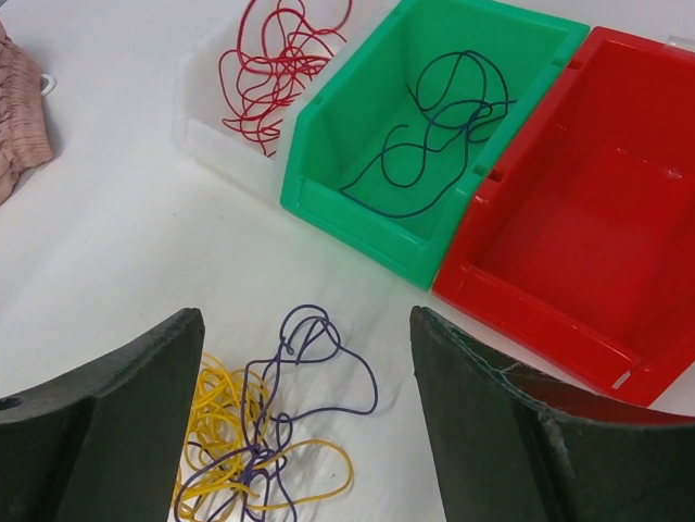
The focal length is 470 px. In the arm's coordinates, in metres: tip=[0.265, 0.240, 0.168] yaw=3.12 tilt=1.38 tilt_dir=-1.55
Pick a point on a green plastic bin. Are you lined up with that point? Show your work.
Green plastic bin: at (529, 40)
Where the gripper would land if lowered vertically: (364, 410)
Gap right in the image ≈ 0.127 m
Gap up in the image ≈ 0.211 m
Image right, in the arm's axes = (cos(yaw), sin(yaw)) = (cos(3.12), sin(3.12)) = (-1.000, 0.022)
Image up, in the arm's axes = (-sin(yaw), cos(yaw)) = (-0.022, -1.000)
Move = gap right × image right + gap up × image up = 0.127 × (-1.000, 0.022) + 0.211 × (-0.022, -1.000) = (-0.132, -0.208) m
New position = tip + move = (0.265, 0.240) + (-0.132, -0.208) = (0.133, 0.032) m
Length of the move = √((-0.132)² + (-0.208)²) = 0.246 m
Lined up (within 0.02 m)? 0.246 ≥ 0.02, so no
